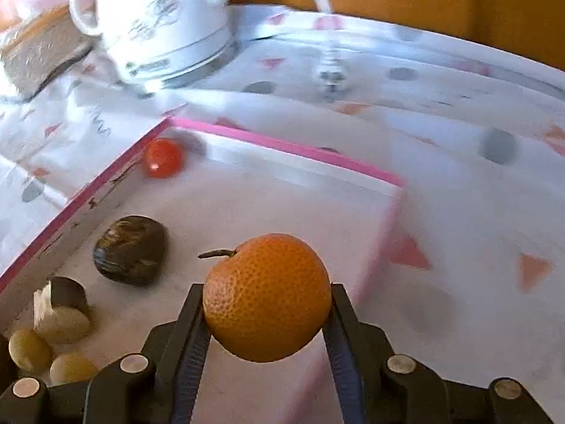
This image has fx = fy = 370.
Looking at a transparency of this image from its reverse side, is the white floral electric kettle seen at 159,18 to the left or right?
A) left
B) right
B)
If the rule is 'grab the red cherry tomato seen at 162,157 unless it is farther from the camera than the orange seen at 269,294', should the red cherry tomato seen at 162,157 be grabbed?
A) no
B) yes
A)
If the box drawn around the orange seen at 269,294 is expanded until it covers the red cherry tomato seen at 162,157 too, which vertical edge of the box stays where it was, the left or right one?
A) left
B) right
B)
Judging sizes from this photo as if everything were the same distance away, would you underestimate or overestimate the size of the orange seen at 269,294 relative to the white floral electric kettle?
A) overestimate
B) underestimate
A)
